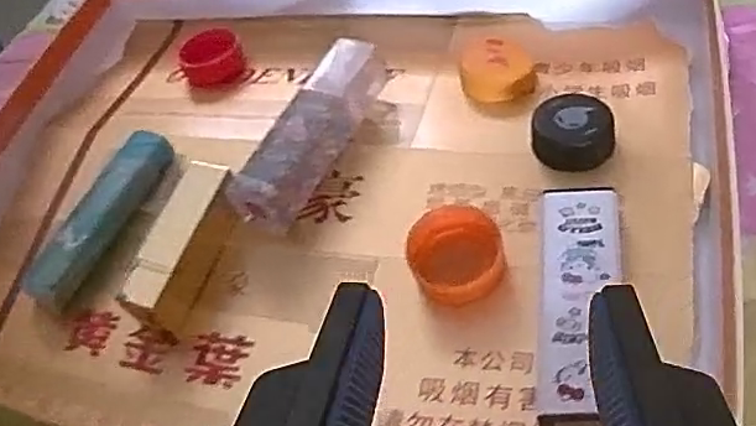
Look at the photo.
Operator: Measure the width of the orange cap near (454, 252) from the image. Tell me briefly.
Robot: Width-wise, the orange cap near (454, 252) comes in at 3.0 centimetres.
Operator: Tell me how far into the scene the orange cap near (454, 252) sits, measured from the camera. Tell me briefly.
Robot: The orange cap near (454, 252) has a depth from the camera of 23.5 centimetres.
